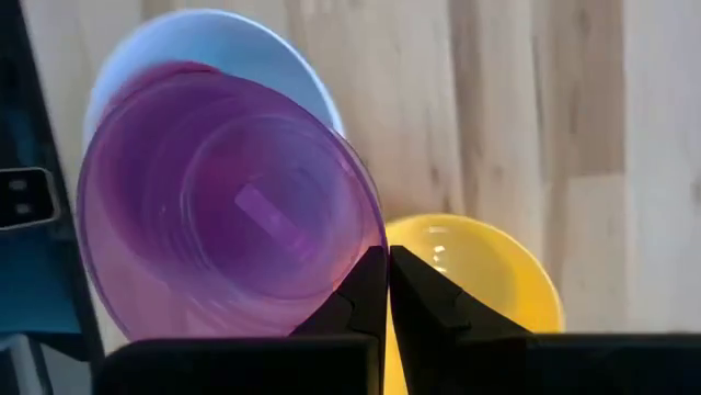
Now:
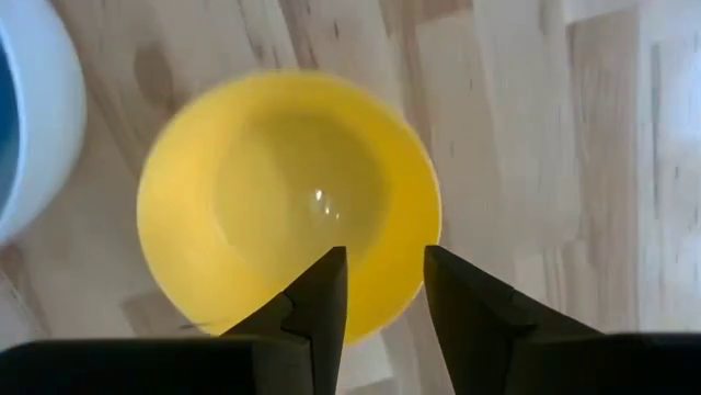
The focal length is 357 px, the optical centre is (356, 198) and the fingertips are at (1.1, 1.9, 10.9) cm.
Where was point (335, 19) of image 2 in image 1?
[499, 163]
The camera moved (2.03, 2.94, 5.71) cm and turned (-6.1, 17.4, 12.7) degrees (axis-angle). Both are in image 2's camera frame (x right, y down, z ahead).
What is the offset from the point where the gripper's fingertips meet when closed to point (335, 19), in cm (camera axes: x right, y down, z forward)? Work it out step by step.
Same point in image 1: (499, 163)
Lens distortion: small
With the camera's turn undone = (499, 163) rotated by (6.1, -17.4, -12.7) degrees = (371, 110)
Shift in y = 110 - 19 = 91 px
Pixels from centre = 110 - 198 = -88 px
Depth = (focal length * move down - pixels from centre * move ahead) / shift = (357 * 2.94 - (-88) * 5.71) / 91 = (1049.58 - (-502.48)) / 91 = 1552.06 / 91 = 17.1 cm
Right of the camera = (x - centre x) * depth / focal length = (335 - 356) * 17.1 / 357 = -1.0 cm
Down from the camera = (y - centre y) * depth / focal length = (19 - 198) * 17.1 / 357 = -8.6 cm
From the fingertips = (right, down, depth) - fingertips = (-1.0, -8.6, 17.1) - (1.1, 1.9, 10.9) = (-2.1, -10.5, 6.2) cm
Between the fingers? no
